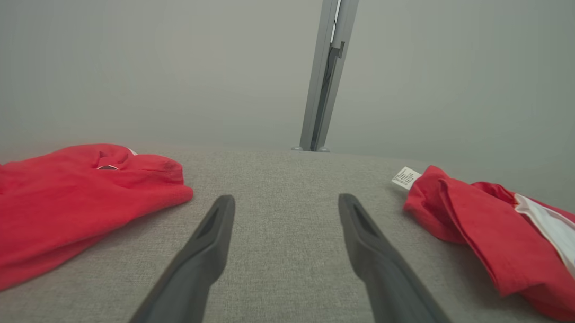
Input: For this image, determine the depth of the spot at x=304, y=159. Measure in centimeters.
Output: Approx. 38 cm
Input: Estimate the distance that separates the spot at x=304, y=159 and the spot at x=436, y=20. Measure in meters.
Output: Approx. 0.46 m
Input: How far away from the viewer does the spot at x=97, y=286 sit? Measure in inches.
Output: Approx. 6 in
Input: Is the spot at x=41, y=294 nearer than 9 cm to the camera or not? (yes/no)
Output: No
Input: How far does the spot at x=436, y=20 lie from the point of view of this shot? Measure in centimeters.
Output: Approx. 57 cm
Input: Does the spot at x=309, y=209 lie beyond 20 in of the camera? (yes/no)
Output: No
